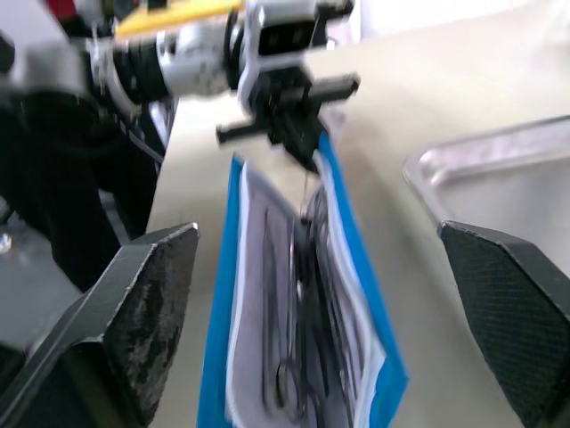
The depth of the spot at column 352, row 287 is 140 mm.
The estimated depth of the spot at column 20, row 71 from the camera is 288 mm.
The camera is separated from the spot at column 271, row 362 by 152 mm.
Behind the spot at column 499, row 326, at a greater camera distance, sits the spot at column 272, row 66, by 184 mm.
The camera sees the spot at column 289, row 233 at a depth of 227 mm.
